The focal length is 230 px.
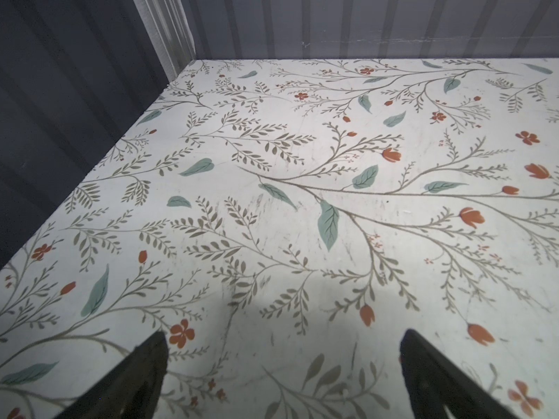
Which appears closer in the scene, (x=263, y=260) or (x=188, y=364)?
(x=188, y=364)

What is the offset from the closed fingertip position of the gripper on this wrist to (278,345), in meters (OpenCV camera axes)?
(-0.001, 0.019, 0.035)

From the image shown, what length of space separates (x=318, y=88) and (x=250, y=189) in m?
0.162

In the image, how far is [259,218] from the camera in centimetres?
18.0

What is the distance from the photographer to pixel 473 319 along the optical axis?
126 millimetres

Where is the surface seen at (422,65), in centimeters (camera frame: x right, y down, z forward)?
(17.5, -16.5, 28.4)

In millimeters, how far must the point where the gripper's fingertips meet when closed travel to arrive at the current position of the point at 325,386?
44

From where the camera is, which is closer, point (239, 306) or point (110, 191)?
point (239, 306)

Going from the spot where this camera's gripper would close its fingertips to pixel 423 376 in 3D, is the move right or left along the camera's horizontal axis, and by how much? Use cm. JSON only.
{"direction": "right", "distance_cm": 4.8}

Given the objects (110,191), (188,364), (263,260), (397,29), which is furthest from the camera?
(397,29)

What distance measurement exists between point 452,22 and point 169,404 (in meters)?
0.463

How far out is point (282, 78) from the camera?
0.302m

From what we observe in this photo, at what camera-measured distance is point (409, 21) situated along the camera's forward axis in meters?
0.311

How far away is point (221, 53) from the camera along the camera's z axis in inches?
15.70

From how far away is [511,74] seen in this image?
25.5 centimetres

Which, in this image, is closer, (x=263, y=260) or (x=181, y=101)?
(x=263, y=260)

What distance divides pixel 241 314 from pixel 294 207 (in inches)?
3.17

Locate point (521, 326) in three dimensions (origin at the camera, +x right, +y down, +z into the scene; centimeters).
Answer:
(12.7, 5.8, 12.1)

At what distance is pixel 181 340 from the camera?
13.6 centimetres

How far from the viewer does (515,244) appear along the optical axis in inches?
5.77

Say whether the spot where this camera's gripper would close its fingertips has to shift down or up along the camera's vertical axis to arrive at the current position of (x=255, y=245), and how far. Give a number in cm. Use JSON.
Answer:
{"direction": "up", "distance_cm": 2.7}

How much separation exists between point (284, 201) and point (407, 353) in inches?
4.77

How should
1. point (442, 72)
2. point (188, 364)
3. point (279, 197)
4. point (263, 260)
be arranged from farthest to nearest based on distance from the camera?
1. point (442, 72)
2. point (279, 197)
3. point (263, 260)
4. point (188, 364)

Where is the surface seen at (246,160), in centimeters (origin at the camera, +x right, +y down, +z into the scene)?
(-3.0, -4.3, 21.9)

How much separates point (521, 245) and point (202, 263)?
0.207m

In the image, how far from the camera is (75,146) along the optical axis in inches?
10.67

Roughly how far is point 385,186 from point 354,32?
0.268m
